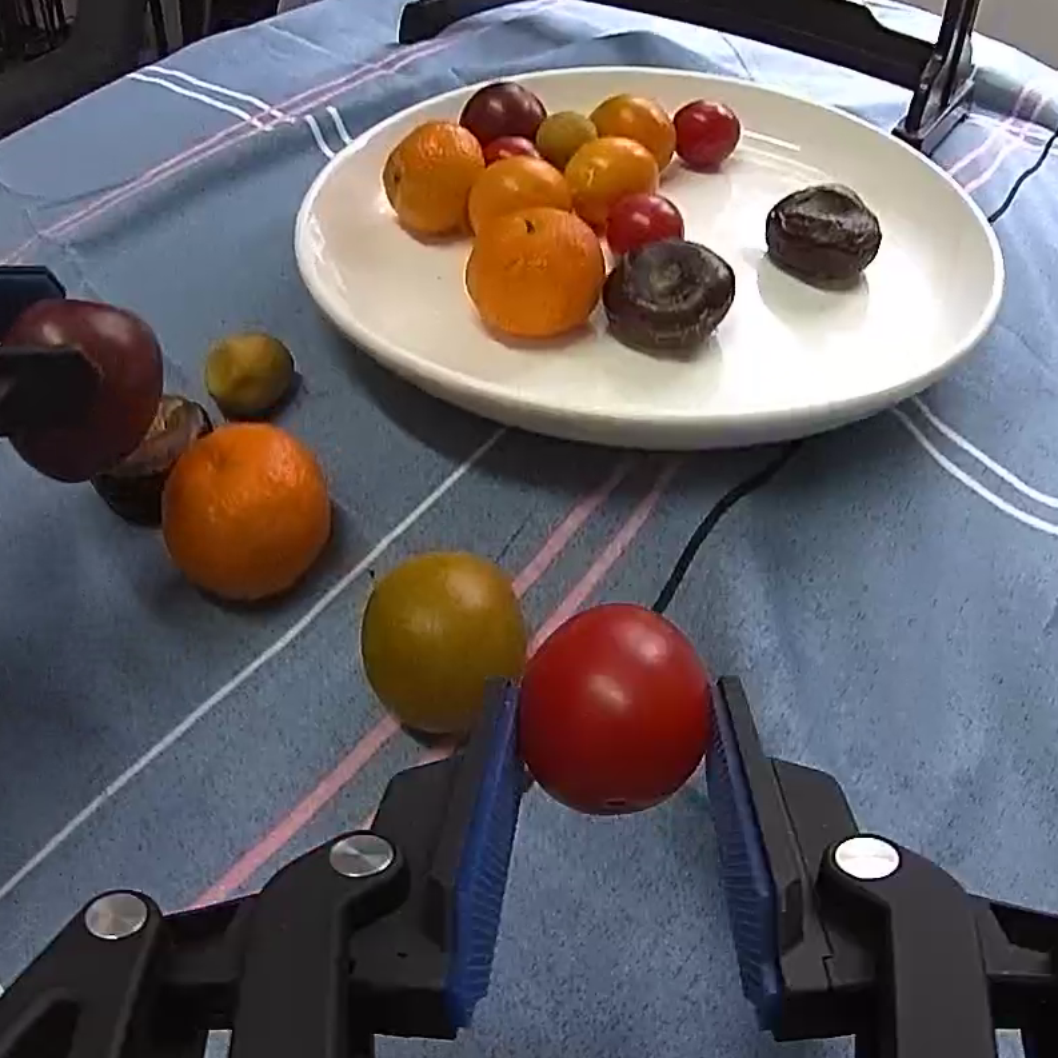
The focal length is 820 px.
Operator: Smaller in real life: the dark fruit located at (666, 294) or the red tomato located at (614, 721)?
1: the red tomato
2: the dark fruit
Robot: 1: the red tomato
Operator: In image coordinates, is the white plate located at (799, 360) located right or left of the red tomato located at (614, 721)?
1: right
2: left
Robot: 1: right
Operator: vertically in the picture, does the red tomato located at (614, 721) go down or up to reach the dark fruit located at (666, 294)?
1: up
2: down
Robot: 1: up
Operator: camera-relative depth of the dark fruit located at (666, 294) versus the red tomato located at (614, 721): farther or closer?
1: farther
2: closer
Robot: 1: farther
Operator: Can you tell whether the red tomato located at (614, 721) is farther from the camera or closer to it than the white plate located at (799, 360)?
1: farther
2: closer
Robot: 2: closer
Operator: The red tomato located at (614, 721) won't move. To reach it, does the white plate located at (799, 360) go up or down in the image?
1: down
2: up
Robot: 1: down
